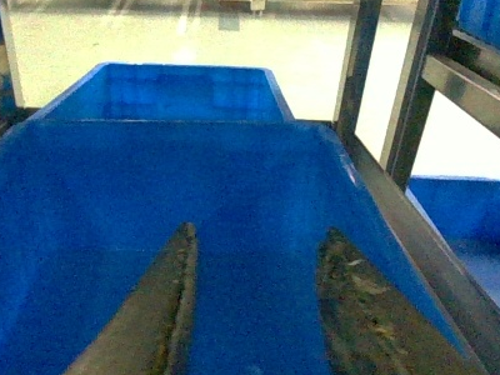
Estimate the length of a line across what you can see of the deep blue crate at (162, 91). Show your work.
Physical size ≈ 34.0 cm
Edges: (65, 91), (280, 93)
Size in the image = √((280 - 65)² + (93 - 91)²) = 215 px
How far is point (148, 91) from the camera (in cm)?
99.1
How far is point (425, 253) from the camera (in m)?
0.57
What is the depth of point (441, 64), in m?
0.81
